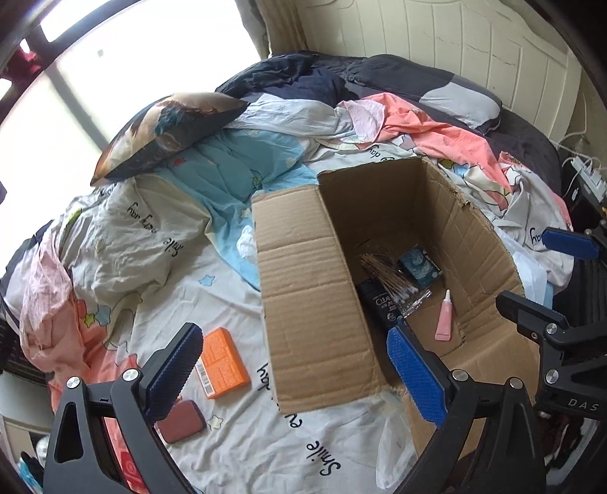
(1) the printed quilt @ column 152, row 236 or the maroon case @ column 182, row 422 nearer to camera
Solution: The maroon case is closer.
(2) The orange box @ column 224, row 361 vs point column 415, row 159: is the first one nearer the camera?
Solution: no
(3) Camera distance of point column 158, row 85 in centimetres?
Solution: Somewhere near 76.0 cm.
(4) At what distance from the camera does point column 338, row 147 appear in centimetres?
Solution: Around 52.5 cm.
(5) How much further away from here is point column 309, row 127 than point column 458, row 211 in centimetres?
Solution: Point column 309, row 127 sits 27.7 cm further back.
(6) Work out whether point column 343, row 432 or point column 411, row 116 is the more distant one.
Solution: Point column 411, row 116 is the more distant one.
